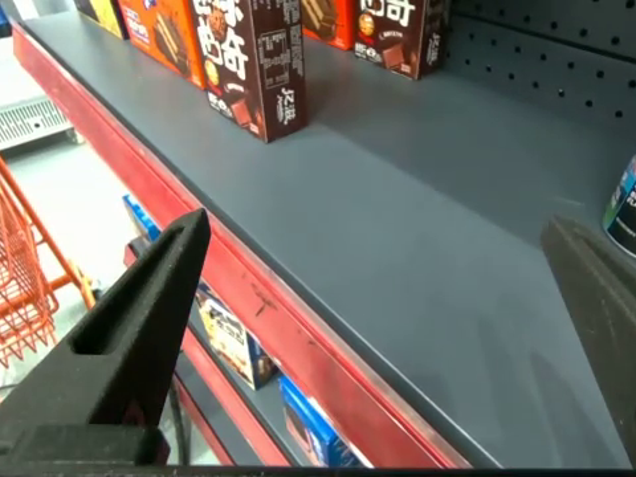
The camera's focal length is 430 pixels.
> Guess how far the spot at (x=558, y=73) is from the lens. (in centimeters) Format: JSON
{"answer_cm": 38.6}
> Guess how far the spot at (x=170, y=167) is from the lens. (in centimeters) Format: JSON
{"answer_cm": 36.0}
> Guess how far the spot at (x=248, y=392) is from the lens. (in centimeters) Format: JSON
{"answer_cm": 61.6}
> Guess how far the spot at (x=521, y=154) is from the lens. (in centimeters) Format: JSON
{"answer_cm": 34.4}
